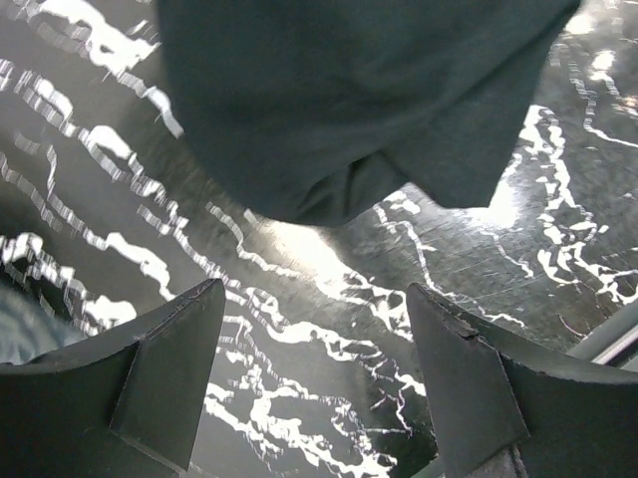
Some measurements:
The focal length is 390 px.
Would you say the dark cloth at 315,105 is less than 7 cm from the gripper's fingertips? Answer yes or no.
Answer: no
